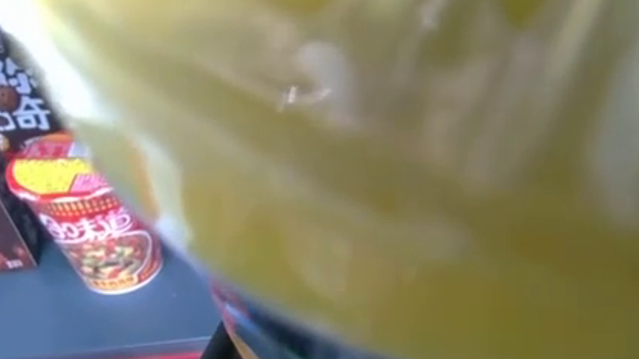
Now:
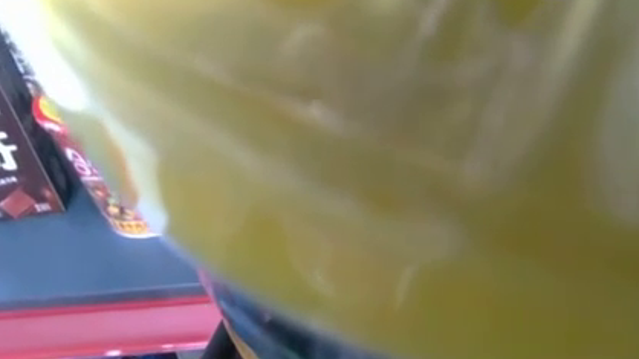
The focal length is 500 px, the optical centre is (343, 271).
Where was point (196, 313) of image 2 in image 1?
out of view
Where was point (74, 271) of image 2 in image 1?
[47, 330]
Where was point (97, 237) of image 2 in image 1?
[70, 294]
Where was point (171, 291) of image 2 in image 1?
[146, 348]
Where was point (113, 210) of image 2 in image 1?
[87, 269]
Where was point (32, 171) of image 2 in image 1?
[4, 230]
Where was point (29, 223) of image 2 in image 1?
[0, 280]
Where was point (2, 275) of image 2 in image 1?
out of view
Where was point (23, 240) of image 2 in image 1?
out of view
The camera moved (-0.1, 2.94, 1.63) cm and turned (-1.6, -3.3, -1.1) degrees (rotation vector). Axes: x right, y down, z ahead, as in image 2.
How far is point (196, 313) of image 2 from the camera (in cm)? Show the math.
In image 1: out of view, so can't triangulate
Depth by eye ≈ 35.8 cm
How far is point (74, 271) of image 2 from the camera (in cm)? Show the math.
In image 1: (47, 330)
Lens distortion: small
Without the rotation = (47, 330) rotated by (1.6, 3.3, 1.1) degrees = (84, 309)
Shift in y = 309 - 271 = 38 px
Pixels from centre = 309 - 271 = 38 px
Depth = (focal length * move down - pixels from centre * move ahead) / shift = (500 * 2.94 - 38 * 1.63) / 38 = (1470 - 61.94) / 38 = 1408.06 / 38 = 37.1 cm
